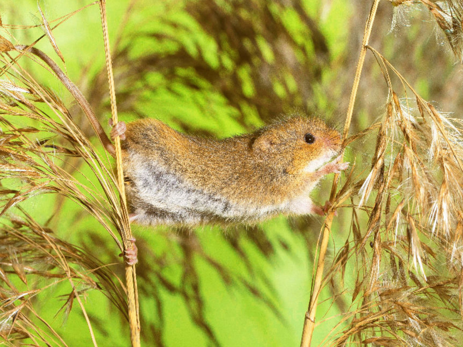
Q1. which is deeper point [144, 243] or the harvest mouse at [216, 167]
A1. Point [144, 243].

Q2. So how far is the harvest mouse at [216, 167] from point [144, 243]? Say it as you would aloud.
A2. Four centimetres.

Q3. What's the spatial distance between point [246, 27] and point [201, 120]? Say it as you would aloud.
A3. Three centimetres.

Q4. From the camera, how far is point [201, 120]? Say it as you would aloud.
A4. Nineteen centimetres.

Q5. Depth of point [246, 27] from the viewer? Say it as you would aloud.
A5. Eighteen centimetres.

